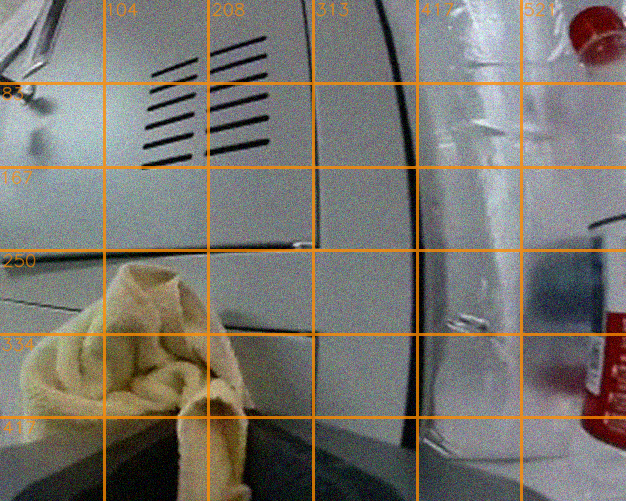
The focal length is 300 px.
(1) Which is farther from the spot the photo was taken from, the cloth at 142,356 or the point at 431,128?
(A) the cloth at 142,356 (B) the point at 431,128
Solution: B
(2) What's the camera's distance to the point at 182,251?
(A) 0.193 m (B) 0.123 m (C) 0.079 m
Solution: B
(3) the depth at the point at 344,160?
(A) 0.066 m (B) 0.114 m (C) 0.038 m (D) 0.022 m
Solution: B
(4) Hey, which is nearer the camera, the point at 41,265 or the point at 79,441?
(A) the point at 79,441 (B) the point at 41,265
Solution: A
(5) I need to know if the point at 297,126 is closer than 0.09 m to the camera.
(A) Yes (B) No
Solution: B
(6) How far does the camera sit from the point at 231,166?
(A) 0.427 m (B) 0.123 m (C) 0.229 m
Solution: B
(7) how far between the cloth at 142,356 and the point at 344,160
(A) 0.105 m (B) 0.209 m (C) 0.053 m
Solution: A
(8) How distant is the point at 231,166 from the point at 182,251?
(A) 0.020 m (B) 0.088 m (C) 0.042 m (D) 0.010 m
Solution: C
